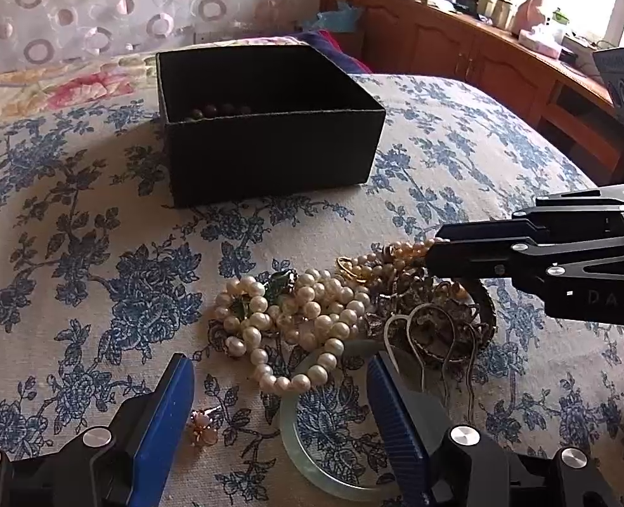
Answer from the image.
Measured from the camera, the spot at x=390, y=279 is 0.193 m away.
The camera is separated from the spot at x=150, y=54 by 1.153 m.
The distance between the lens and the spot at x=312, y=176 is 0.237 m.
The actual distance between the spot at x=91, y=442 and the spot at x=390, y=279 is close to 0.156 m.
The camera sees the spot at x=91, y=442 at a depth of 0.066 m.
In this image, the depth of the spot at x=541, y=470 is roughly 0.067 m.
